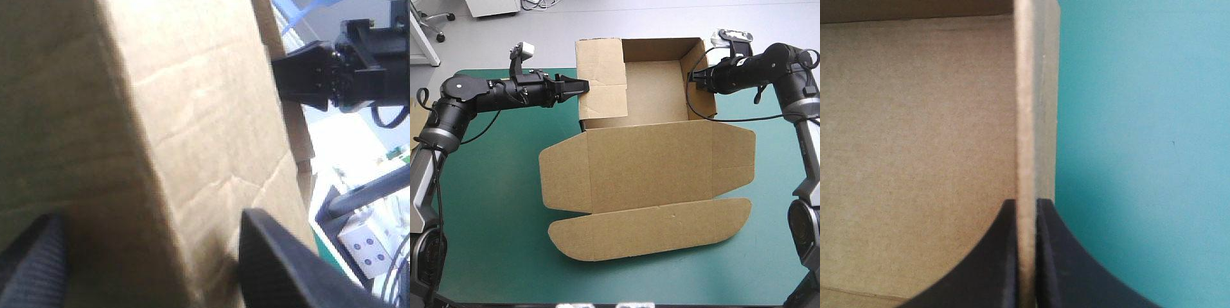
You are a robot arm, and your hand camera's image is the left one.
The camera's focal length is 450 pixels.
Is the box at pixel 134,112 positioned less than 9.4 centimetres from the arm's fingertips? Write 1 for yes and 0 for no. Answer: 1
